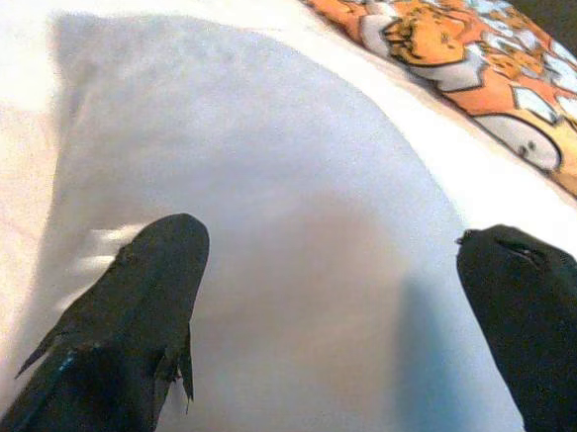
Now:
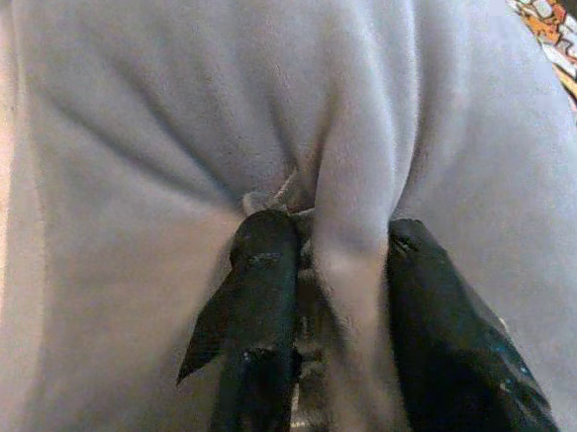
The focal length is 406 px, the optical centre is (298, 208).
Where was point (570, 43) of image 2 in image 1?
[555, 72]
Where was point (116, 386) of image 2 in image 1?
out of view
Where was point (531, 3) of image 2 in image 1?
[518, 38]
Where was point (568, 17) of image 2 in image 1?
[556, 46]
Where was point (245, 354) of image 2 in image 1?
on the gripper
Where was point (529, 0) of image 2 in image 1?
[516, 35]
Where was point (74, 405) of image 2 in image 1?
out of view
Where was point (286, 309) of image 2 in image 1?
on the gripper
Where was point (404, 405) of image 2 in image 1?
on the gripper
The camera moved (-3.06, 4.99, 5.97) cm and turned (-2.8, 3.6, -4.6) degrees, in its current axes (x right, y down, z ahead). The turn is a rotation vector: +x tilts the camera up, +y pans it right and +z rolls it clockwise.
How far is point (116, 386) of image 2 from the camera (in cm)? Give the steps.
Match in image 1: out of view, so can't triangulate
Estimated depth ≈ 8.7 cm
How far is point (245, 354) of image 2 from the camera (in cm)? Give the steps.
Match in image 1: it moves with the camera, so can't triangulate
Estimated depth ≈ 6.0 cm
